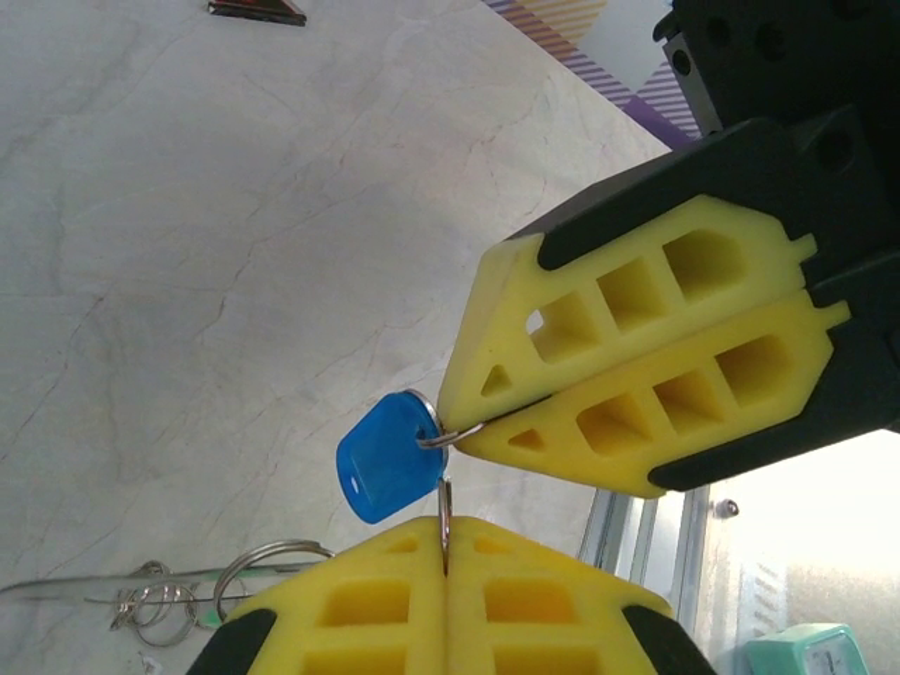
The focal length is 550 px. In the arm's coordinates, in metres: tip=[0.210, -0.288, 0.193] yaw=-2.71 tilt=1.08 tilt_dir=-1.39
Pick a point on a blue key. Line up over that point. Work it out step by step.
Blue key: pixel (387, 461)
Where the gripper would land: (267, 631)
Error right in the image: about -0.009 m, ignoring height (the point only appears right of the landing spot because of the viewpoint)
Error up in the image: about 0.015 m
Image right, in the arm's axes = (cos(yaw), sin(yaw)) = (cos(-2.71), sin(-2.71)) = (-0.908, -0.418)
Image up, in the arm's axes = (-sin(yaw), cos(yaw)) = (0.418, -0.908)
Move = error right * image right + error up * image up = -0.009 * (-0.908, -0.418) + 0.015 * (0.418, -0.908) = (0.014, -0.010) m
Goal = tip + move = (0.210, -0.288) + (0.014, -0.010) = (0.224, -0.298) m
Length of the move = sqrt(0.014^2 + (-0.010)^2) = 0.017 m
Lined up before moving (within 0.02 m)? 0.017 < 0.02, so yes
